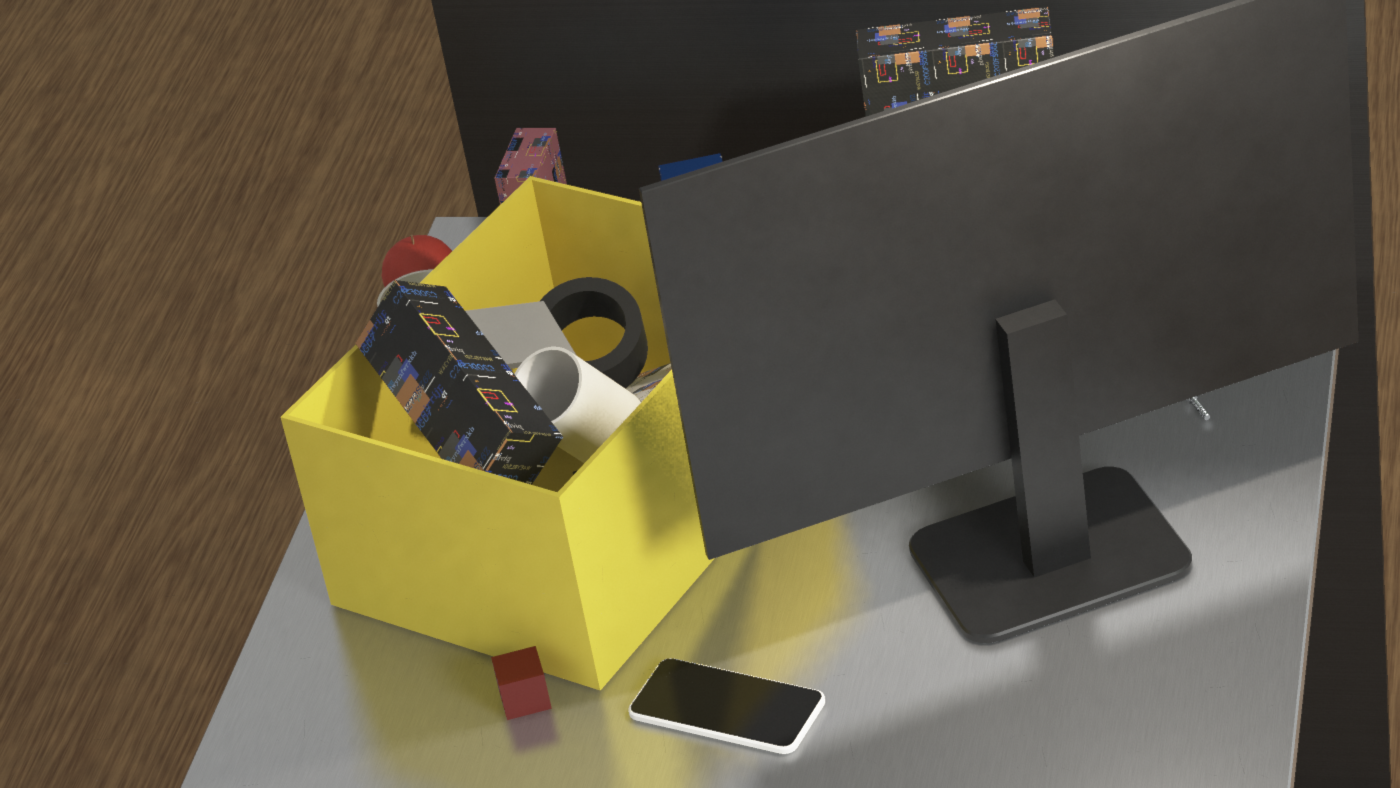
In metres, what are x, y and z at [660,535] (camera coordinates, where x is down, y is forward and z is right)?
(0.126, 3.144, -0.035)

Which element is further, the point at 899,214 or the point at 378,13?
the point at 378,13

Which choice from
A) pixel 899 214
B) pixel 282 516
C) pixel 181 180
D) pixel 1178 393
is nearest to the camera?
pixel 899 214

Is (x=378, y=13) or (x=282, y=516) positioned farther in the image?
(x=378, y=13)

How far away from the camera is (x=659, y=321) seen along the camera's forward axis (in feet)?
11.16

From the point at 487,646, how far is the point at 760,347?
427 mm

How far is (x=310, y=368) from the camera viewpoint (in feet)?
17.07

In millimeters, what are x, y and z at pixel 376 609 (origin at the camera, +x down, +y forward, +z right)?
(196, 3228, -295)

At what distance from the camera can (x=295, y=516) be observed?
16.160ft

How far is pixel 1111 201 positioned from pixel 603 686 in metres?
0.62

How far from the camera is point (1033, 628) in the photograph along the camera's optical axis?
3.10 meters

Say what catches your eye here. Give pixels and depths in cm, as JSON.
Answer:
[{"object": "tile", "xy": [519, 330], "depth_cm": 326.6}, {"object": "phone", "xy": [727, 705], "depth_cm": 306.6}]

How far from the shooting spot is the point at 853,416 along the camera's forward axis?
3006 mm

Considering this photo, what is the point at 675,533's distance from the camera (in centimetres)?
316.6

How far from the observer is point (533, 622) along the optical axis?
310.9 centimetres

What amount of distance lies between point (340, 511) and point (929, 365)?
0.56 meters

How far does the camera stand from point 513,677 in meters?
3.09

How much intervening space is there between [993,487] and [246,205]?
8.351 feet
